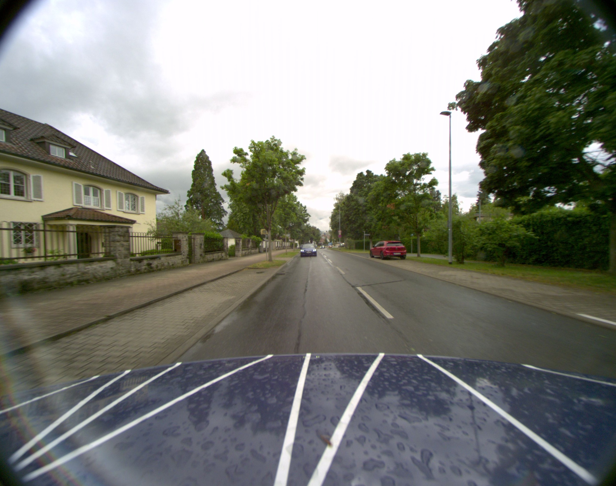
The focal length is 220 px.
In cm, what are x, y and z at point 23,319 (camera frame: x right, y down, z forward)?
(-559, 144, 423)

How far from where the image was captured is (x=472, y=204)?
90.1 ft

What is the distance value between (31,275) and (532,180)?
14176mm

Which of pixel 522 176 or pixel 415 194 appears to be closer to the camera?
pixel 522 176

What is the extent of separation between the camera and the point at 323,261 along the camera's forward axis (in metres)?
17.5

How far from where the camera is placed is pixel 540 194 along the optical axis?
7.52m

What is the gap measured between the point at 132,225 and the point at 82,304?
13592 millimetres

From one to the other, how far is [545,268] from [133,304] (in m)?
18.7

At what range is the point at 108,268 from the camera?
7872 mm

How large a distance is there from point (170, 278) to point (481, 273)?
13.5 metres

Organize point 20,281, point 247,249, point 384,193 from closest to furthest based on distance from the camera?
point 20,281 < point 384,193 < point 247,249

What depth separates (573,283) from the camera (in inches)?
274

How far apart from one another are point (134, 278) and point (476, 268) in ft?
51.8

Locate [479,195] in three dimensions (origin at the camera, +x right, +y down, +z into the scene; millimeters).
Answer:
(46946, -13665, 59563)

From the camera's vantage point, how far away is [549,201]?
734cm

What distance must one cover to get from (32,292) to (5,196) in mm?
11445

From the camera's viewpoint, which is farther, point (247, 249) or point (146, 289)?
point (247, 249)

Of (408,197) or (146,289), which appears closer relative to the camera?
(146,289)

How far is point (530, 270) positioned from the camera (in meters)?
11.0

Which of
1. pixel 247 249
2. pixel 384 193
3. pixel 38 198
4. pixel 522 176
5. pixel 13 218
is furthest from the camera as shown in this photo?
pixel 247 249

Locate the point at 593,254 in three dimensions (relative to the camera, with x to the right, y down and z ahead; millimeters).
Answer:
(13370, 420, 10174)

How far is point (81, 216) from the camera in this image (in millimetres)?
13675

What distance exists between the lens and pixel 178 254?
12305 millimetres
